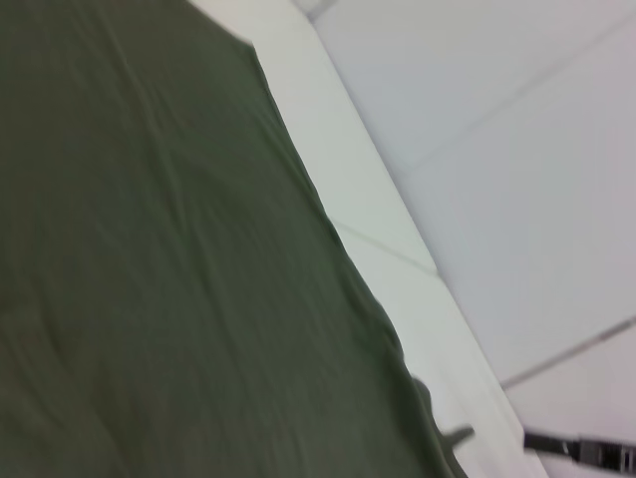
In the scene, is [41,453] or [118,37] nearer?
[41,453]

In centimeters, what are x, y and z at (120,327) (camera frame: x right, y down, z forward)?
(-9.9, 4.5, 30.5)

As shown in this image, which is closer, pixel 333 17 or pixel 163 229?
pixel 163 229

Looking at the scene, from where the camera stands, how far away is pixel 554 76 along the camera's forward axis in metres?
0.933

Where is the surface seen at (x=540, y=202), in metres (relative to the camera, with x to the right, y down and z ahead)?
(0.332, -0.055, 0.916)

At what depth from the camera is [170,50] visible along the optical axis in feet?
1.775

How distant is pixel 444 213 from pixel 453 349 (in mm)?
274

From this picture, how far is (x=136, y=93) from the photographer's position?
1.472 ft

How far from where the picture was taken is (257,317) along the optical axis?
0.422 m

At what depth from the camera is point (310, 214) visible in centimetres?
61.5

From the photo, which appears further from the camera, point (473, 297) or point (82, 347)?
point (473, 297)

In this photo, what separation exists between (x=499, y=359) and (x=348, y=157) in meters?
0.376

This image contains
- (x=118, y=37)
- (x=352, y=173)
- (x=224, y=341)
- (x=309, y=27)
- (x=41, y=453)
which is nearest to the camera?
(x=41, y=453)

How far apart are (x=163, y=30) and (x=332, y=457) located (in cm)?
39.5

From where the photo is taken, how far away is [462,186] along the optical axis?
0.986 meters

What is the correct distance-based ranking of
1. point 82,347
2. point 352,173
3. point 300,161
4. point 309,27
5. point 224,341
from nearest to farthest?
1. point 82,347
2. point 224,341
3. point 300,161
4. point 352,173
5. point 309,27

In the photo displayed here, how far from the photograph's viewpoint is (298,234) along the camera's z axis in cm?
56.5

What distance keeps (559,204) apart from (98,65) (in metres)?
0.699

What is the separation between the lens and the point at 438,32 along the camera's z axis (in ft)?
3.438

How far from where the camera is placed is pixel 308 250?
0.561m

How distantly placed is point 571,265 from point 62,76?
0.735 meters

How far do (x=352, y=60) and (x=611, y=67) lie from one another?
442 millimetres

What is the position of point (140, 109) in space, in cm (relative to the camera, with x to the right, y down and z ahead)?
(-12.9, -9.4, 44.2)
